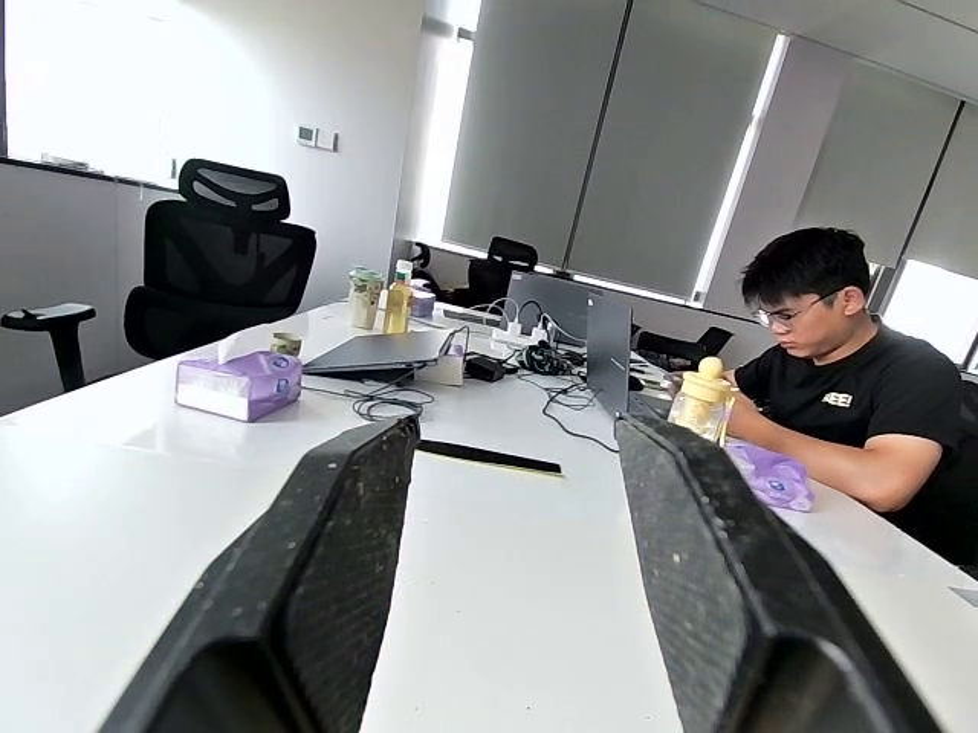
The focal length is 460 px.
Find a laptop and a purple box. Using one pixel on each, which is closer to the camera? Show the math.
Laptop: pixel (613, 359), depth ≈ 90.0 cm
Purple box: pixel (246, 388), depth ≈ 55.5 cm
Depths: 55.5 < 90.0
Closer: purple box
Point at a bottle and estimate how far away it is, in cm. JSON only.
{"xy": [700, 405], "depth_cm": 71.7}
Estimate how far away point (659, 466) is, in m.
0.075
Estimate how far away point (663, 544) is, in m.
0.074
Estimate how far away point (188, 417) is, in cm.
54.2
